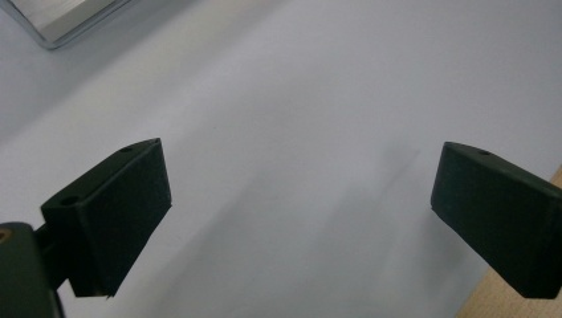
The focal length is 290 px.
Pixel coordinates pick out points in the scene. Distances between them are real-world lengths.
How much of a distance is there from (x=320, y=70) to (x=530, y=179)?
105 millimetres

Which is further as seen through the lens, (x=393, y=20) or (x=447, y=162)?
(x=393, y=20)

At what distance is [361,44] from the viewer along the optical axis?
154 mm

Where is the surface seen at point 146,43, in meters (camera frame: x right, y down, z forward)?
(-0.081, -0.070, 0.174)

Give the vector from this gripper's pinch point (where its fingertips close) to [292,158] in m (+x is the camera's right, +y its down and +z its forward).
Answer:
(-0.005, -0.007, 0.017)

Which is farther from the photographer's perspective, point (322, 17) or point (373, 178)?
point (322, 17)

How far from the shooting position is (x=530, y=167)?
0.378 feet

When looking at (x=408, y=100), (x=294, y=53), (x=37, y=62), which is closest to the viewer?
(x=408, y=100)

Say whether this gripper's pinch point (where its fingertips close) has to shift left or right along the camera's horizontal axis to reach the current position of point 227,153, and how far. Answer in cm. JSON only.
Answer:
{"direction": "left", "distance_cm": 3.5}

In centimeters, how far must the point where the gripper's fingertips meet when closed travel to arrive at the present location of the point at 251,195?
2.7

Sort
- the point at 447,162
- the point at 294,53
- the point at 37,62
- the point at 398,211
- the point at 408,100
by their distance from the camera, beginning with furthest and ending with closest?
the point at 37,62, the point at 294,53, the point at 408,100, the point at 398,211, the point at 447,162

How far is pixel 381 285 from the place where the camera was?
0.336 feet

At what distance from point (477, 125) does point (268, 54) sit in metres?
0.108

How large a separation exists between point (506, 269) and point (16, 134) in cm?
21.8

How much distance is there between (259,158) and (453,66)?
10.6cm

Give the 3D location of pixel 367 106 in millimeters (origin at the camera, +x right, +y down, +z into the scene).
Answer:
(42, -25, 136)

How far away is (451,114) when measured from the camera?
0.130 m

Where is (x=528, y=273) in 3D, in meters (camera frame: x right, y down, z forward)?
(0.055, 0.026, 0.063)

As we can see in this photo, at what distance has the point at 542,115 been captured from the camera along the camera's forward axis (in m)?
0.125

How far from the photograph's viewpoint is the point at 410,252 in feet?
0.349

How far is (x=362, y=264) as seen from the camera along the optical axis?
0.106 m

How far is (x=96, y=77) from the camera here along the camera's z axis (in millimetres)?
166

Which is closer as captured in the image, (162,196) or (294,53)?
(162,196)

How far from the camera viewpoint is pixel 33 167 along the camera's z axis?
14.3 centimetres

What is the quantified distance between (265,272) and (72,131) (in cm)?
12.6

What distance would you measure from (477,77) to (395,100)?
4.2 centimetres

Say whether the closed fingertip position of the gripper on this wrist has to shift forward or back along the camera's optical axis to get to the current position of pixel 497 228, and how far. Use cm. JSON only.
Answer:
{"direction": "back", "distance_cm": 4.2}
